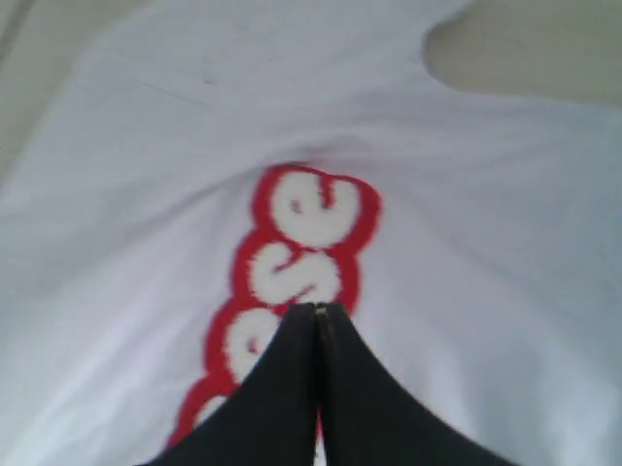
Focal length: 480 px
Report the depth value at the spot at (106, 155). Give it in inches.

11.0in

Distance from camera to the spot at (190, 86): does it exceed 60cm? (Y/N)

N

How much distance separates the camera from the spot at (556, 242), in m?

0.243m

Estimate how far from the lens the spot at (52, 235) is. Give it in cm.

26.5cm

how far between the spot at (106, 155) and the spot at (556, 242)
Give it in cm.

24.9cm

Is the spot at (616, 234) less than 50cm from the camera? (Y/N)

Y

